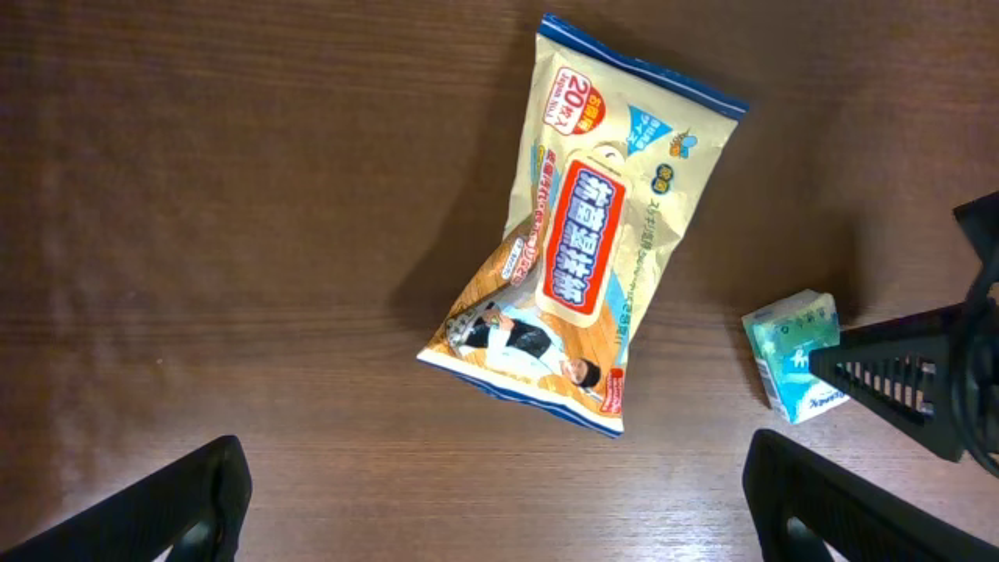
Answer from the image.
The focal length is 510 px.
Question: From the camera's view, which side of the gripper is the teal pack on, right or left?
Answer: right

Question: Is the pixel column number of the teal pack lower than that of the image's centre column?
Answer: no

